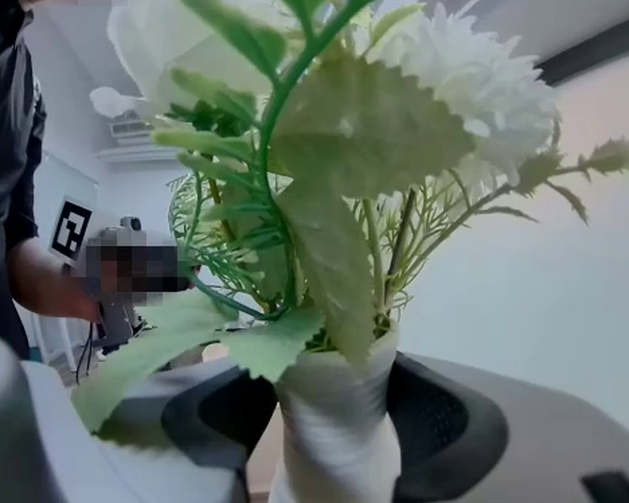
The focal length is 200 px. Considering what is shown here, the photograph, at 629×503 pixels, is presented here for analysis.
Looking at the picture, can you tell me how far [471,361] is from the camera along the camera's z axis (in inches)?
26.05

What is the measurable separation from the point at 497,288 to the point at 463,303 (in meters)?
0.179

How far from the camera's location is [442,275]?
0.852 m

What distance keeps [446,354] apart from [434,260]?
0.466m

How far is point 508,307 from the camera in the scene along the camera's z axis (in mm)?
534

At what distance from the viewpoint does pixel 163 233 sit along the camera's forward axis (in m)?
2.687

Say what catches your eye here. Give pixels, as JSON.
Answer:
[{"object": "blooms", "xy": [449, 81]}]

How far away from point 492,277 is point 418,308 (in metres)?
0.462

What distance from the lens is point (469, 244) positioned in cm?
71.2

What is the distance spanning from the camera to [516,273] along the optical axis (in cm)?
51.3

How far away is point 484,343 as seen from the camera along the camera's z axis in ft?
2.012

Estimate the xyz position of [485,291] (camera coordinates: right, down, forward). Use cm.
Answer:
(66.6, 15.8, 63.1)

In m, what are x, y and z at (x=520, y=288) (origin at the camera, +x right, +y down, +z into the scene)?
(0.706, 0.130, 0.496)

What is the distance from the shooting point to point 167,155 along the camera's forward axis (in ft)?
8.415
